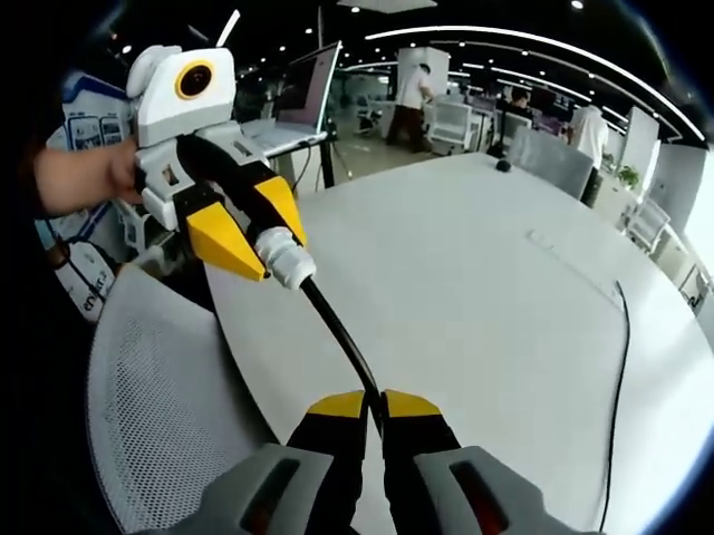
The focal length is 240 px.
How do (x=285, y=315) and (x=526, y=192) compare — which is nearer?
(x=285, y=315)

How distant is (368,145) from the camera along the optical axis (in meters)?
3.382

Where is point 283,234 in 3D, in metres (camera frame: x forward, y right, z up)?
(0.108, -0.040, 0.020)

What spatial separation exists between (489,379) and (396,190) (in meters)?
0.483

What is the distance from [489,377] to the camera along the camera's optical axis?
232 mm

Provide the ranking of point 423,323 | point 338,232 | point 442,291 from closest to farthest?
point 423,323
point 442,291
point 338,232

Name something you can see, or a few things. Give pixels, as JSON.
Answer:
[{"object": "thin black cable", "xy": [339, 334]}]

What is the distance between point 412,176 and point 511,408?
61.9 centimetres

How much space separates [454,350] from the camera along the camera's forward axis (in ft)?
0.855

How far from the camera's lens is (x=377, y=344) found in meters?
0.271

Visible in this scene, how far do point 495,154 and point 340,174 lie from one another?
67.10 inches

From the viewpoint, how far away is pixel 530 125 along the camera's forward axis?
1.531 meters

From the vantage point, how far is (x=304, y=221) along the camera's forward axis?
0.464 m

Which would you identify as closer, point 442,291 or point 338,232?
point 442,291

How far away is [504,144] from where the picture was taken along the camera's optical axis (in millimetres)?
1836

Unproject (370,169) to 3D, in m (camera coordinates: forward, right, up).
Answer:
(2.533, 0.046, 1.234)

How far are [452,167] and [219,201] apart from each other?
0.798 meters

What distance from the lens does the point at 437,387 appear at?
23.0 centimetres
